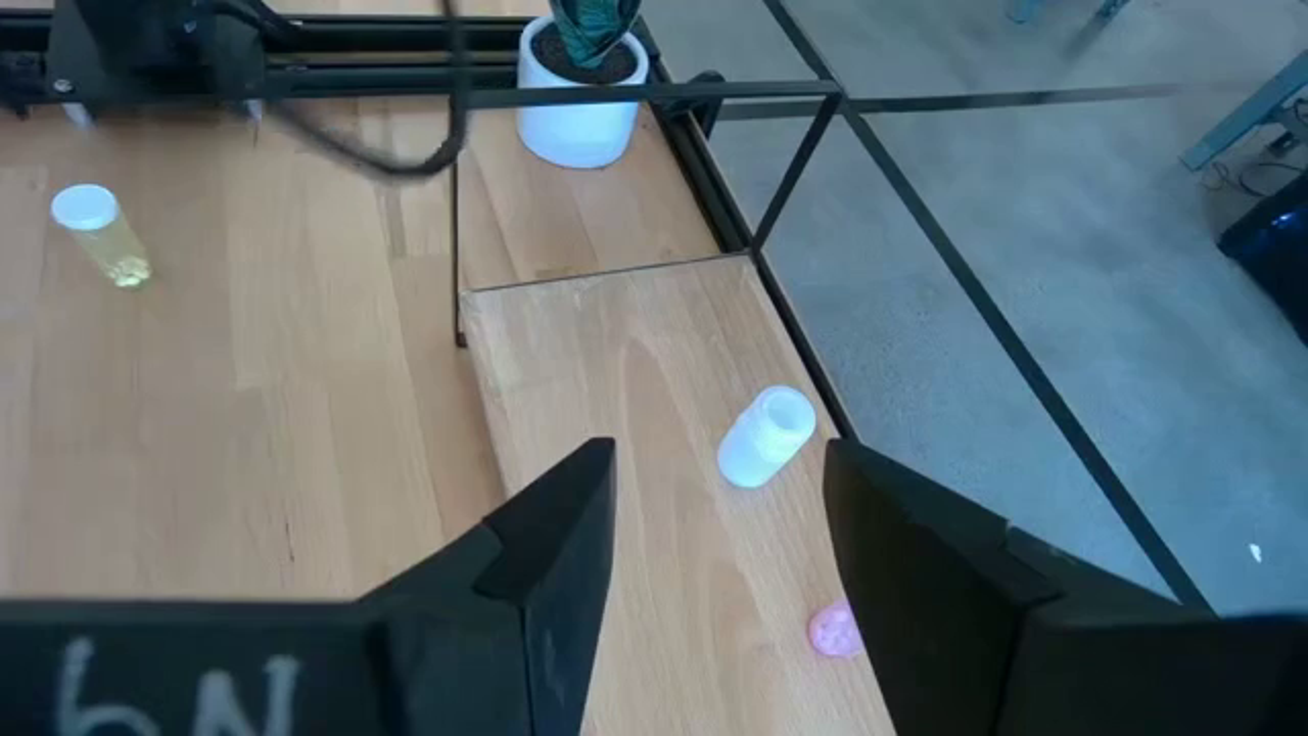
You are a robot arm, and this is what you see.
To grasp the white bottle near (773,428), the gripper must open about 33mm.
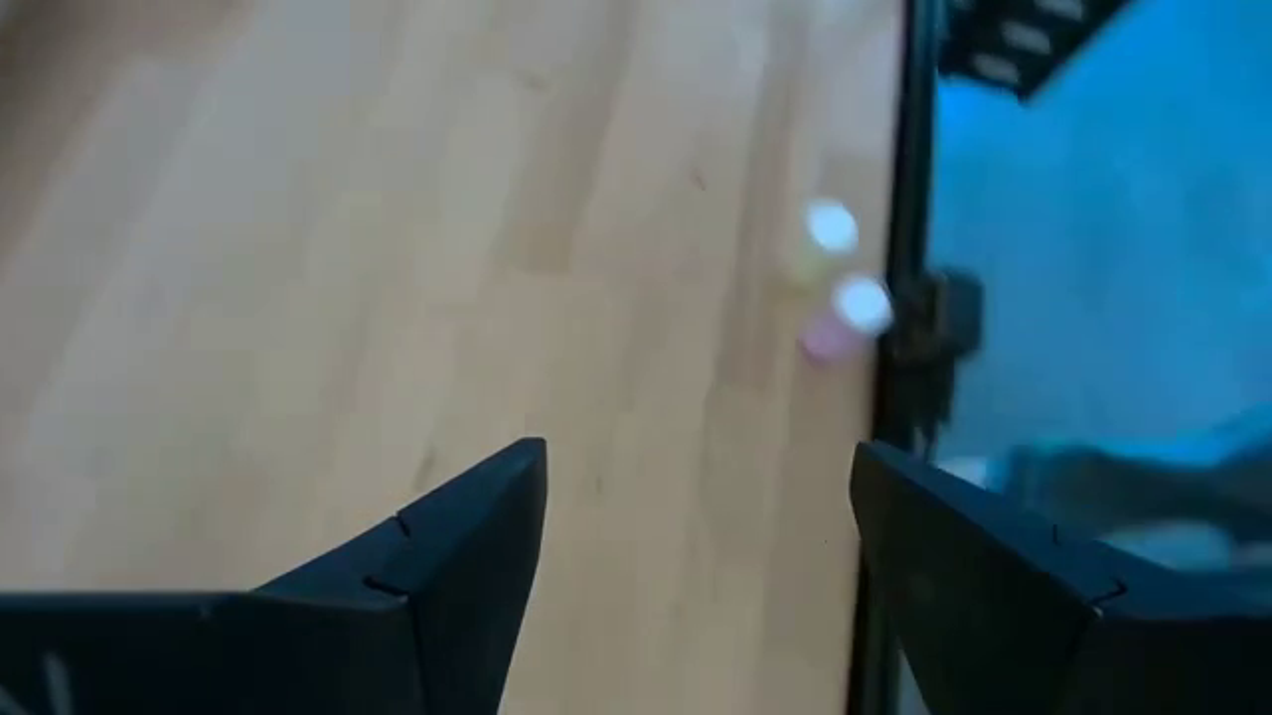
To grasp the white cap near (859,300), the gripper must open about 32mm.
